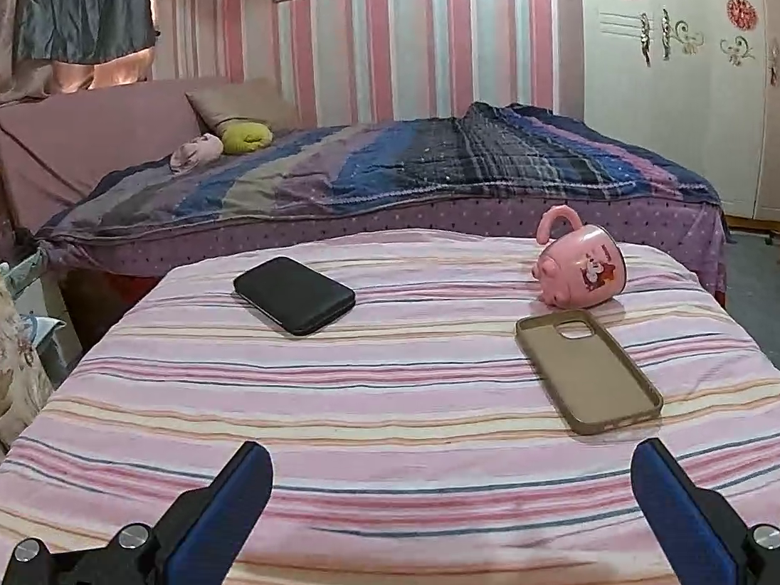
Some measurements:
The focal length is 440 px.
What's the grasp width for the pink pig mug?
85 mm
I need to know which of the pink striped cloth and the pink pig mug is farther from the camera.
The pink pig mug
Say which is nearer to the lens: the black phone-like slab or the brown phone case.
The brown phone case
